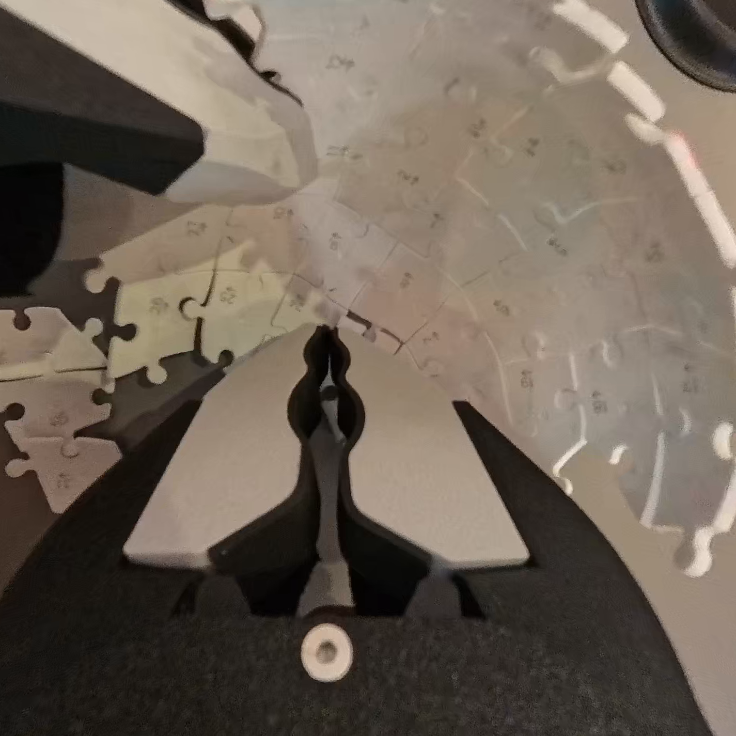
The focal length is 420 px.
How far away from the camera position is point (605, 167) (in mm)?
76

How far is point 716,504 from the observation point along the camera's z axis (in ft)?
0.239

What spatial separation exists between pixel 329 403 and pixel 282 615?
0.076m

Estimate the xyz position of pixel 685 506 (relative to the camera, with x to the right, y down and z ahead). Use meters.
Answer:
(0.054, 0.024, 0.079)

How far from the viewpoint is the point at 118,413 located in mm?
132

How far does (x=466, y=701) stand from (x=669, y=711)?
0.025 m

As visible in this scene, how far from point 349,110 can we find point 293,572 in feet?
0.457

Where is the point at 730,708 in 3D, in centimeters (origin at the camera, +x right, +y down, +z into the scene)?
(14.6, 13.9, 18.7)

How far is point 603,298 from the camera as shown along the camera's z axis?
0.096 m

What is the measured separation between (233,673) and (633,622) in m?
0.053

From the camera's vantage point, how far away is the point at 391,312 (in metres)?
0.146

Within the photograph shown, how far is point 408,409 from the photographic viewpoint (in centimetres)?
9.4

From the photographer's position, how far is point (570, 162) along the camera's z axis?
8.2 cm

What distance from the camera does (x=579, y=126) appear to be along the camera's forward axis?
7.3 centimetres

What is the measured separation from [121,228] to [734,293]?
0.366 feet

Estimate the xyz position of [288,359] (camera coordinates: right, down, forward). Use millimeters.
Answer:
(-22, -2, 107)

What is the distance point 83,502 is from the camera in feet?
0.216
